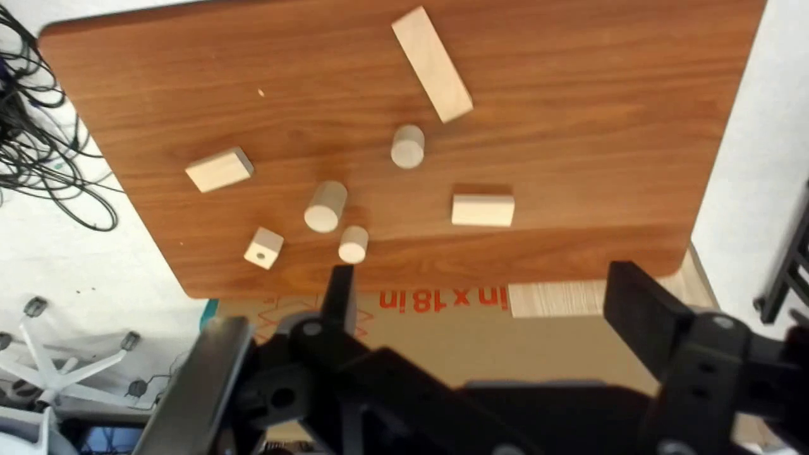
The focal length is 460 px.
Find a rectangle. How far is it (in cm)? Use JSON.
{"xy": [414, 30], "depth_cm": 36.6}
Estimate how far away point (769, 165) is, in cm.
127.7
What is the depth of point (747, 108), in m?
1.167
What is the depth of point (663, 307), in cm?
12.7
